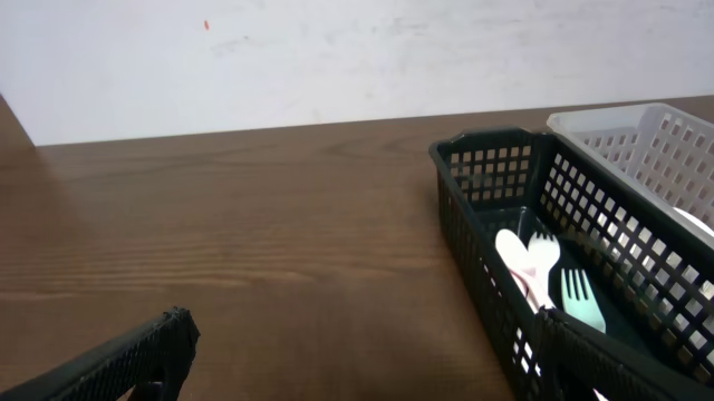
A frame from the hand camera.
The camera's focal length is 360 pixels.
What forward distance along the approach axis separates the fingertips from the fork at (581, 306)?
Around 0.140 m.
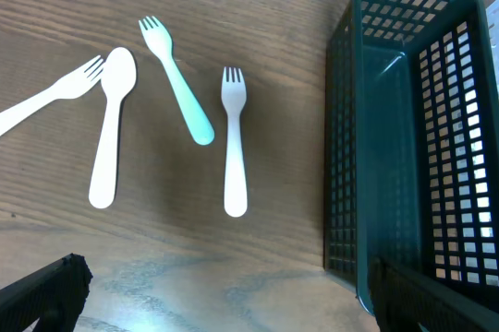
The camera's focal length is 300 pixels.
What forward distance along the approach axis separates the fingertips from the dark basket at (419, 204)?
Around 0.191 m.
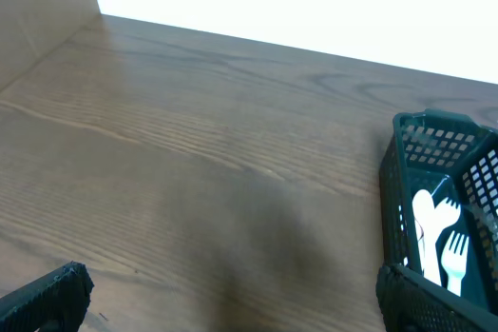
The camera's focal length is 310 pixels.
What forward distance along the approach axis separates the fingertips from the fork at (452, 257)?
Around 0.202 m.
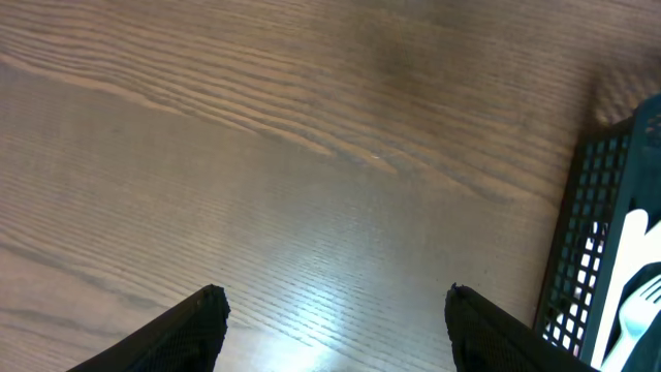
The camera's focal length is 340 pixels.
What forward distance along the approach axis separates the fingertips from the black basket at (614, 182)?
Around 0.129 m.
